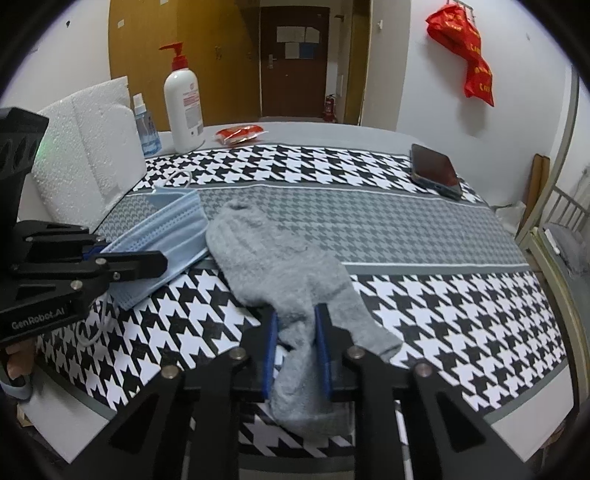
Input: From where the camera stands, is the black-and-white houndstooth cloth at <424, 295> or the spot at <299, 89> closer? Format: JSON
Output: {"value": "black-and-white houndstooth cloth at <424, 295>"}
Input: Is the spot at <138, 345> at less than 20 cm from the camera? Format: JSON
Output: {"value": true}
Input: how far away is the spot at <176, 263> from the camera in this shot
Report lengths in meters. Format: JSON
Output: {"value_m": 0.146}
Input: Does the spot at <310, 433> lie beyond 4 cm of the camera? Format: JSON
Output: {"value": true}
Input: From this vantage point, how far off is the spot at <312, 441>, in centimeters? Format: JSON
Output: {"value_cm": 8.1}
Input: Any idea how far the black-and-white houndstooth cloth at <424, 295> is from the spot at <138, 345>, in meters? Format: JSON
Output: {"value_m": 0.198}
